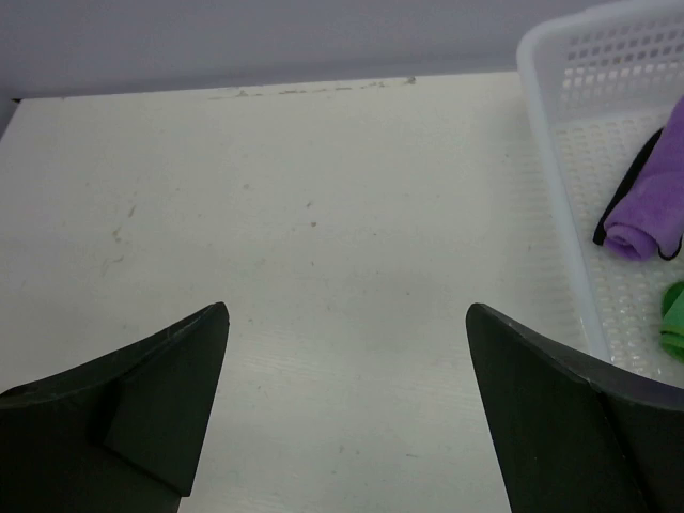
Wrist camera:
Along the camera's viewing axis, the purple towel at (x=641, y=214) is thirty-four centimetres out.
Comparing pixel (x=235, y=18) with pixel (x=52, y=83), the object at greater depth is pixel (x=52, y=83).
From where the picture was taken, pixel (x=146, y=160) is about fifty-seven centimetres away.
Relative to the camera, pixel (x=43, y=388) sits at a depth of seven centimetres.
